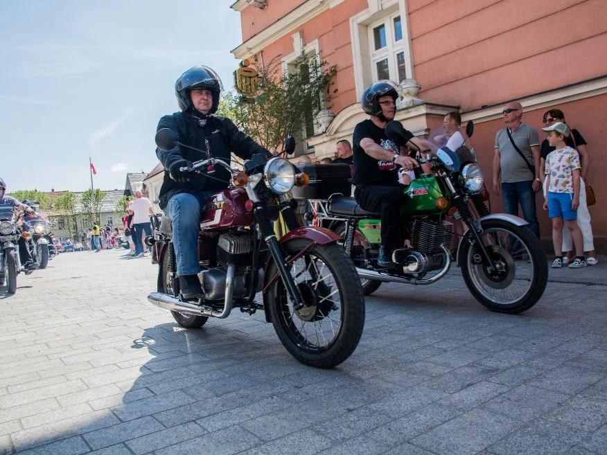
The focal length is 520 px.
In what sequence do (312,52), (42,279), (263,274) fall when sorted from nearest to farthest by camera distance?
(263,274) → (42,279) → (312,52)

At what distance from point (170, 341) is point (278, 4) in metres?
12.0

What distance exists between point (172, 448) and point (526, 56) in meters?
8.07

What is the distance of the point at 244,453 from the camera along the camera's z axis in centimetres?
208

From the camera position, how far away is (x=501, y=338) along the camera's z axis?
3551mm

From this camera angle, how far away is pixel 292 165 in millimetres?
3374

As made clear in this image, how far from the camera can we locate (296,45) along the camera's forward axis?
13.3 metres

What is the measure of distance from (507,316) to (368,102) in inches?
90.9

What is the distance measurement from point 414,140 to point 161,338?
275 centimetres

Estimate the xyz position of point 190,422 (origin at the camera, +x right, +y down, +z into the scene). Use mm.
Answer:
(-528, 911, 2437)

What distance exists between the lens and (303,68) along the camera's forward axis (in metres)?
12.6

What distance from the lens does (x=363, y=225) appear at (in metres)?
5.20

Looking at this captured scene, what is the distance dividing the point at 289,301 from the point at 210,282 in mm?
592

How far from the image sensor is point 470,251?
14.8ft

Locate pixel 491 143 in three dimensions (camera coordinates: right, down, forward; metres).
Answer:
(3.14, -1.40, 8.80)

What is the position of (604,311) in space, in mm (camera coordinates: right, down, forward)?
(2319, 651, 4063)

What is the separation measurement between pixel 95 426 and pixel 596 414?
7.36ft

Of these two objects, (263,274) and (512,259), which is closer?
(263,274)

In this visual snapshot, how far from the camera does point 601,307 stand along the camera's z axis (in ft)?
13.9

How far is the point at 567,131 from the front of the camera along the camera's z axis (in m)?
6.35

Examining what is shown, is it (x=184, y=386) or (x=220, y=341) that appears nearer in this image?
(x=184, y=386)

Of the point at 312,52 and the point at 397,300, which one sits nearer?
the point at 397,300

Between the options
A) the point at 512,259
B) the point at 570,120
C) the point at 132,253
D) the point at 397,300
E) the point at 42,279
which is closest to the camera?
the point at 512,259
